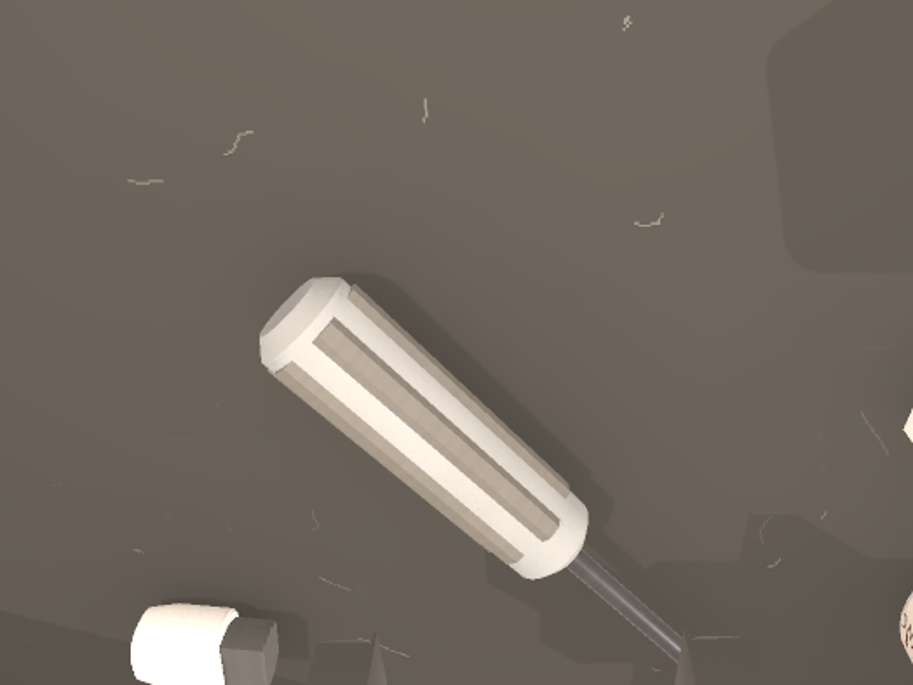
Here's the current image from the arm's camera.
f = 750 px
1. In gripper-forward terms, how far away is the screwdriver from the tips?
Approximately 1.0 inches.
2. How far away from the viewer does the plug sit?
Approximately 6.6 inches.
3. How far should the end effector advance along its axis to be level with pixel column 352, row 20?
Approximately 1.8 inches.
